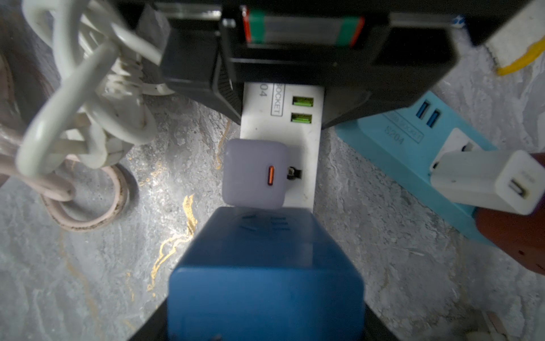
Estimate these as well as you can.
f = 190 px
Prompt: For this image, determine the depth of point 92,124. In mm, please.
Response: ~87 millimetres

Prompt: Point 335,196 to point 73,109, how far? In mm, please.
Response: ~161 millimetres

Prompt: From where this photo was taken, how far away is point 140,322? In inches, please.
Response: ~5.7 inches

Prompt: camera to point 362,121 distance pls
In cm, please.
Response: ~12.4 centimetres

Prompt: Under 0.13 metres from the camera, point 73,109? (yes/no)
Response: yes

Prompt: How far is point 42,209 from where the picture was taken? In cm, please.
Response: ~13.9 centimetres

